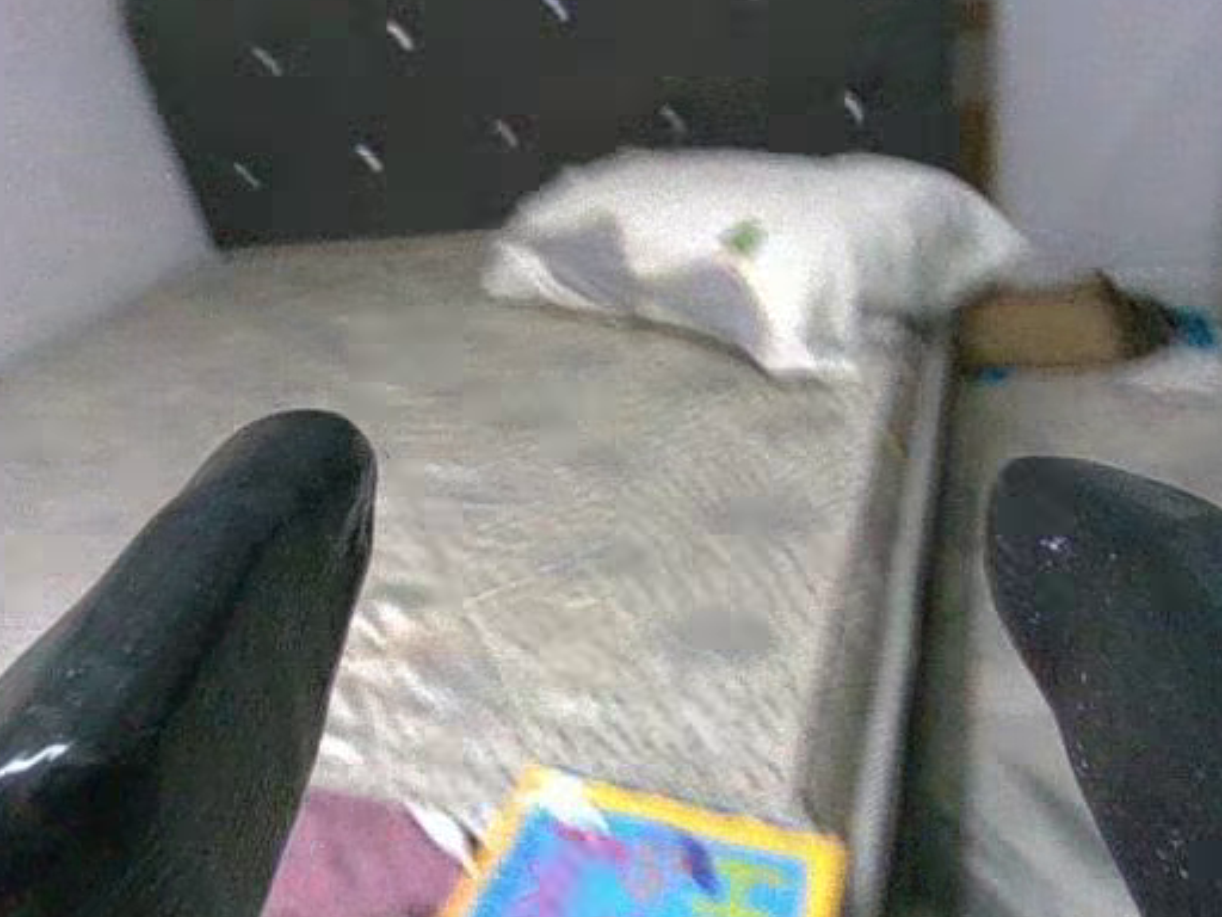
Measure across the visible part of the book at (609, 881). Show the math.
Real size ~ 19.2 cm
Edges: (464, 881), (841, 881)
Size in the image = 841 - 464 = 377 px
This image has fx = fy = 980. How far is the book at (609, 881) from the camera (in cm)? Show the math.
Distance = focal length * real size / size in the image = 980 * 19.2 / 377 = 49.9 cm
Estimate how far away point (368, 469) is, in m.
0.10
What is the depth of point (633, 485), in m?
0.86
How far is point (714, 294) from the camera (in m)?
1.03
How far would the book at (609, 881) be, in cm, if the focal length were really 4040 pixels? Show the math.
Distance = focal length * real size / size in the image = 4040 * 19.2 / 377 = 205.8 cm
